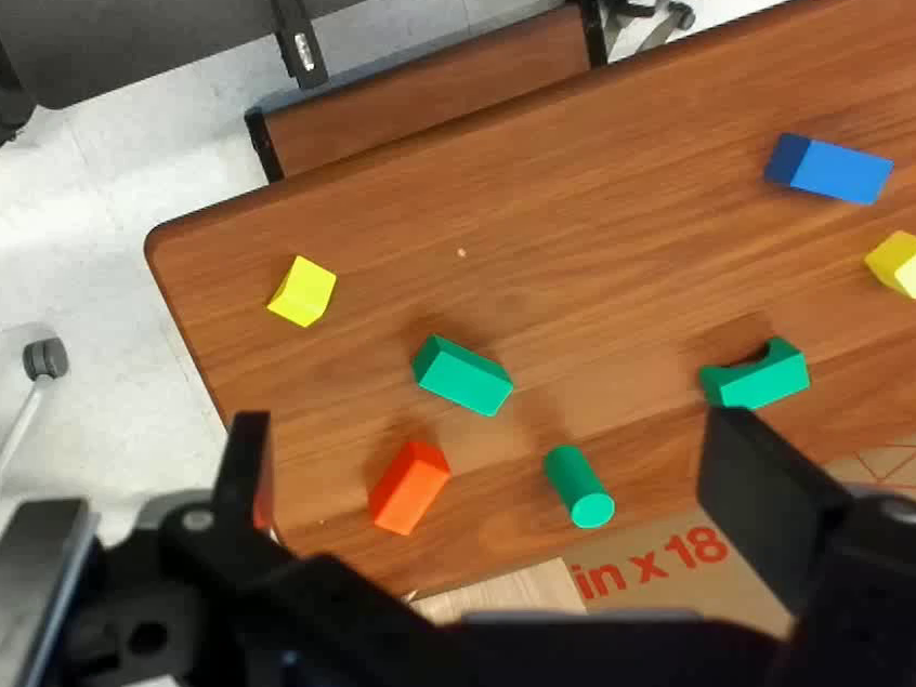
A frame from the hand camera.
With y measured downward from the top of the image, whose center has the higher y number, the blue block at pixel (816, 167) or the green block at pixel (466, 378)? -> the green block
Listing the blue block at pixel (816, 167) and the cylinder at pixel (590, 505) by position from left to right, someone accidentally reversed the order. Which ended up last, the blue block at pixel (816, 167) or the cylinder at pixel (590, 505)? -> the cylinder
Suppose the cylinder at pixel (590, 505) gets towed away from the blue block at pixel (816, 167). Which side of the cylinder at pixel (590, 505) is at the back, left or right? -> right
